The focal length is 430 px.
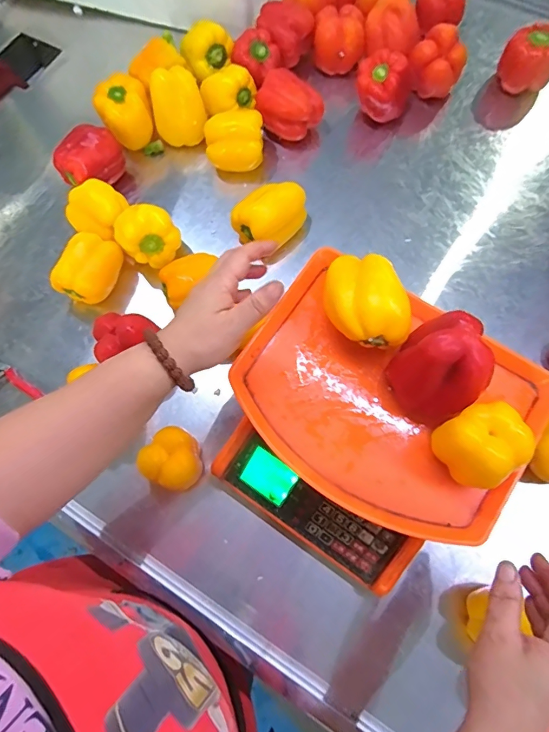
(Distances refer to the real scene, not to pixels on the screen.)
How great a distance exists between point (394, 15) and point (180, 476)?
2.424 feet

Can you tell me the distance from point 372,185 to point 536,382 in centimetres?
38.7

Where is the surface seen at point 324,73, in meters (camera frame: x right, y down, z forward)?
(0.081, -0.478, 0.709)

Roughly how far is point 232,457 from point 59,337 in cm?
31.7

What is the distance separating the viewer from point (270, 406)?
1.442 ft

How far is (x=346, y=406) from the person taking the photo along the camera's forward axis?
438 mm

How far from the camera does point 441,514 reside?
407mm

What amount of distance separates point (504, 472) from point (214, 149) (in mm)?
566

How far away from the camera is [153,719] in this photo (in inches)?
8.85

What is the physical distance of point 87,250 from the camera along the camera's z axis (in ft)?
1.841

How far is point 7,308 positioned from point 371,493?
21.91 inches

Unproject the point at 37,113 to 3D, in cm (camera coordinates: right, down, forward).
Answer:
(-43.0, -45.6, 78.2)

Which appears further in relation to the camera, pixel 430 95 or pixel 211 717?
pixel 430 95

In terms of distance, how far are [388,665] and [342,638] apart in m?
0.072

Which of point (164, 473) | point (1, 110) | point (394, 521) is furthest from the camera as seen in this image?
point (1, 110)

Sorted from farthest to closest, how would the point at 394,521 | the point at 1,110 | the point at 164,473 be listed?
the point at 1,110
the point at 164,473
the point at 394,521

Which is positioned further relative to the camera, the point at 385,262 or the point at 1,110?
the point at 1,110

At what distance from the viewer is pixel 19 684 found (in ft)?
0.618

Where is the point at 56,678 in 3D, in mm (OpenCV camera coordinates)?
(-103, 148, 203)

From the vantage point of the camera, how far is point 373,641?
0.634 meters

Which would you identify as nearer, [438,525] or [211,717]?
[211,717]

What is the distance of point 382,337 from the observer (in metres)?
0.403

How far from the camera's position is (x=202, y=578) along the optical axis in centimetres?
68.4
